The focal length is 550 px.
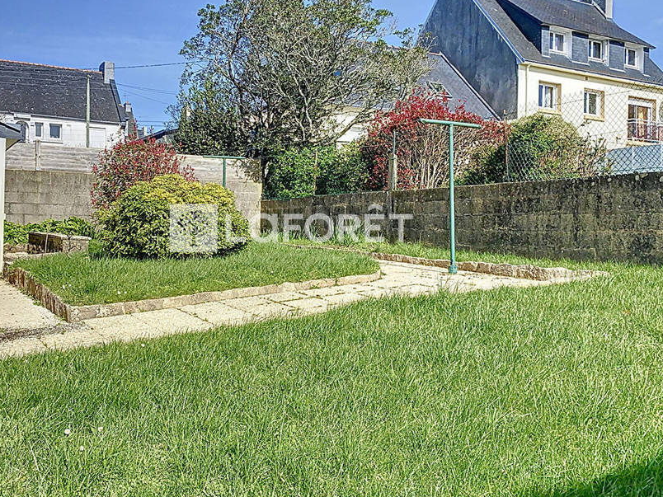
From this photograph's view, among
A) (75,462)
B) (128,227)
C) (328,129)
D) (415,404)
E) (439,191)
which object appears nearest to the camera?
(75,462)

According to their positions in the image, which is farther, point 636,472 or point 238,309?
point 238,309

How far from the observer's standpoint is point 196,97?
16.4 meters

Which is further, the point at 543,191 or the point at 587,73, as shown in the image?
the point at 587,73

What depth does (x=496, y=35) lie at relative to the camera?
2209 cm

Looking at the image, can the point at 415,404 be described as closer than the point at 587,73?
Yes

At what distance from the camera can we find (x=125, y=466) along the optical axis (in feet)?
6.07

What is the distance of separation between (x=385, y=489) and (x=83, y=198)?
39.1 feet

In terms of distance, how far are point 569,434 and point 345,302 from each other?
9.78 ft

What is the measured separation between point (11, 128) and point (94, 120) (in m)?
22.9

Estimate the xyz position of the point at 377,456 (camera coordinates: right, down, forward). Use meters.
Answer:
(0.16, 0.72, 1.98)

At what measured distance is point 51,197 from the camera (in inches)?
461

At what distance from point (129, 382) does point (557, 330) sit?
2.64m

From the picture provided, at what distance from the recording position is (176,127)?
17.6m

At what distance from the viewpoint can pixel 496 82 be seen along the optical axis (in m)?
22.5

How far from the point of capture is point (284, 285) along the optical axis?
230 inches

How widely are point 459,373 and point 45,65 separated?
32845 millimetres

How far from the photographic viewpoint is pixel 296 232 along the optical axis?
12790 mm

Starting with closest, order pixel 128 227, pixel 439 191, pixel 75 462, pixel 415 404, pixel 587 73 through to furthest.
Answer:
pixel 75 462 < pixel 415 404 < pixel 128 227 < pixel 439 191 < pixel 587 73

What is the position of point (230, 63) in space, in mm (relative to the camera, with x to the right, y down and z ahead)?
(-2888, -5303, 15410)

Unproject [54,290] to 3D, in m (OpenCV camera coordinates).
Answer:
(-2.63, 0.40, 5.08)

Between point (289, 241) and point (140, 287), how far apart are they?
6.80 meters

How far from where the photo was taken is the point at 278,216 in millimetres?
13528
